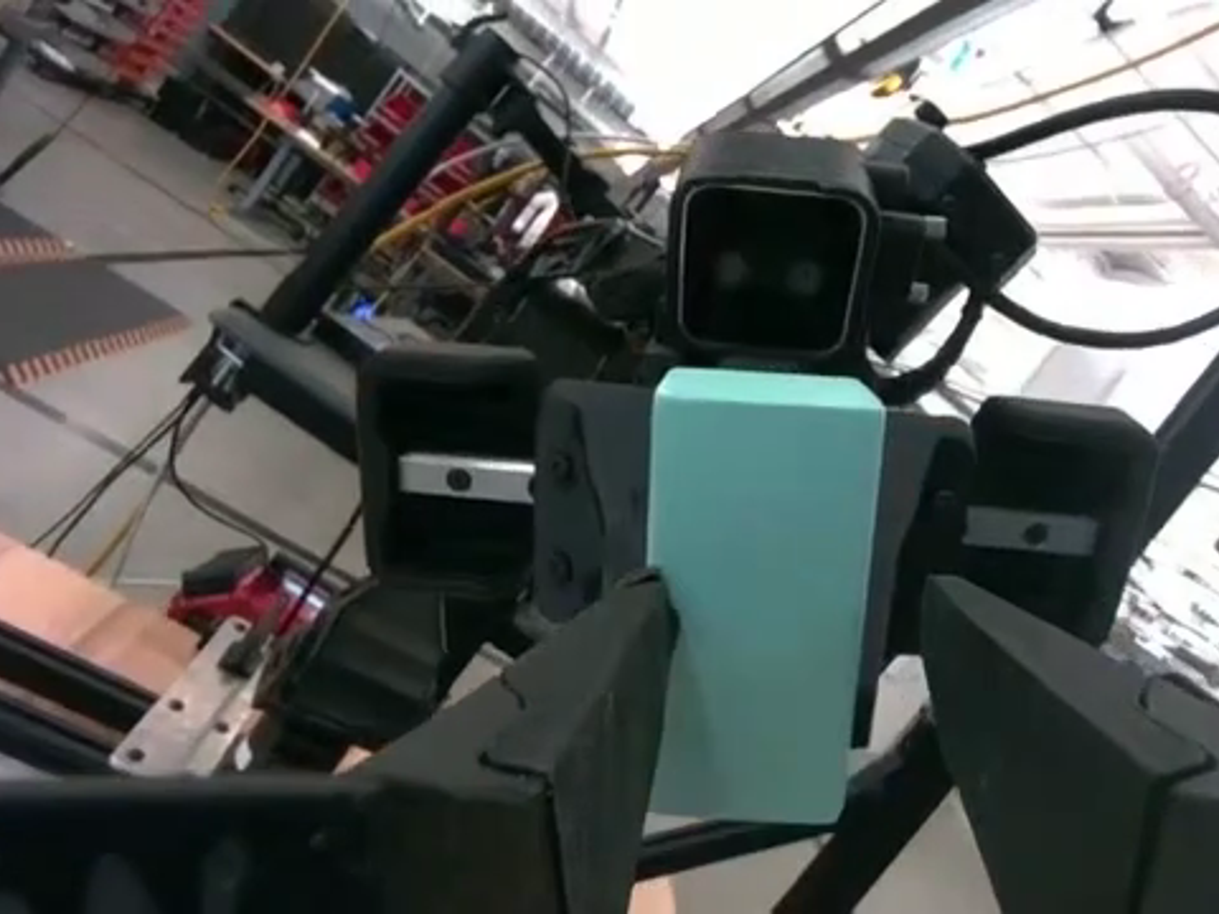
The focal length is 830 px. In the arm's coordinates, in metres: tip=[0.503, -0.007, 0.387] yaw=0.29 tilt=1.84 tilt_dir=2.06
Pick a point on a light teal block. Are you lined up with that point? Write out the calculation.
Light teal block: pixel (770, 440)
Where the gripper would land if lowered vertically: (746, 680)
Error right in the image: about -0.017 m, after correcting for the viewing angle (in raw pixels, the point is right of the landing spot)
Error up in the image: about -0.012 m, after correcting for the viewing angle (in raw pixels, the point is above the landing spot)
Image right, in the arm's axes = (cos(yaw), sin(yaw)) = (cos(0.29), sin(0.29)) = (0.958, 0.286)
Image up, in the arm's axes = (-sin(yaw), cos(yaw)) = (-0.286, 0.958)
Move = error right * image right + error up * image up = -0.017 * (0.958, 0.286) + (-0.012) * (-0.286, 0.958) = (-0.013, -0.016) m
Goal = tip + move = (0.503, -0.007) + (-0.013, -0.016) = (0.490, -0.023) m
Distance to move = sqrt((-0.013)^2 + (-0.016)^2) = 0.021 m
Lined up (within 0.02 m)? 0.021 >= 0.02, so no
